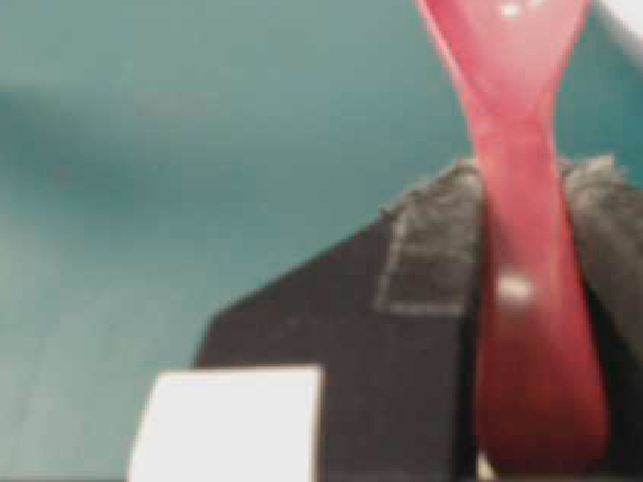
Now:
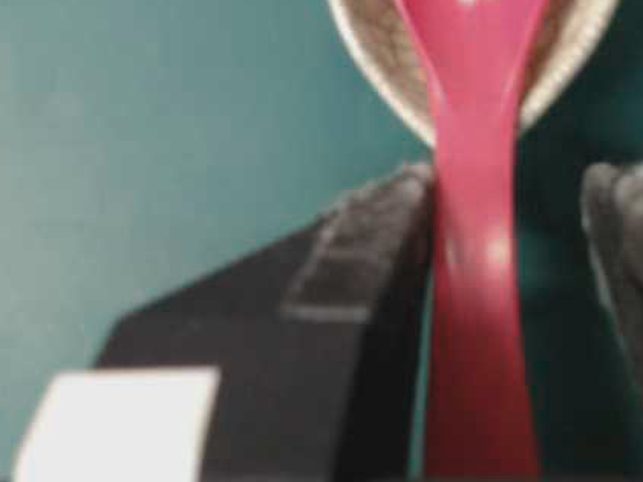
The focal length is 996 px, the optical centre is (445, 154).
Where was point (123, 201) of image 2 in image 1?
out of view
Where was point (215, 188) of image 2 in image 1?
out of view
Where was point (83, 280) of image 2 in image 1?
out of view
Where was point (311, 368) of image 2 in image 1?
on the gripper
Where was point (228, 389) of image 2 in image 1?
on the gripper
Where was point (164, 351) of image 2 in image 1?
on the gripper
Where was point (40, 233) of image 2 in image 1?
out of view
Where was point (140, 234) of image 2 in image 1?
out of view
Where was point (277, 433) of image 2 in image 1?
on the gripper
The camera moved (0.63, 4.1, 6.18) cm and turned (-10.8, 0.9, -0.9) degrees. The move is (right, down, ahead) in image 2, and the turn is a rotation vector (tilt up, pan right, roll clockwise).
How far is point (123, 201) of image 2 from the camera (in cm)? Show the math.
Match in image 1: out of view, so can't triangulate
Estimated depth ≈ 20.3 cm
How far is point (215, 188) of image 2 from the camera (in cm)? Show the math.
Match in image 1: out of view, so can't triangulate
Estimated depth ≈ 20.3 cm
